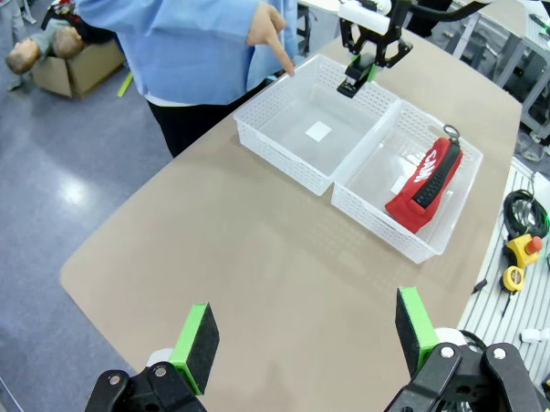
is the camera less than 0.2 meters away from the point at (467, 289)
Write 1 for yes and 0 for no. 0
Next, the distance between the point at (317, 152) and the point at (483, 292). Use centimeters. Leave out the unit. 51.8
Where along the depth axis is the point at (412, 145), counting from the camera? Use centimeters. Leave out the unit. 68.2
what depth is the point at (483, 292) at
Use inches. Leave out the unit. 26.2
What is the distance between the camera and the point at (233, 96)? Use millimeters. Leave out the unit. 748
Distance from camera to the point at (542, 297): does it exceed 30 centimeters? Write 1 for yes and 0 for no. 1
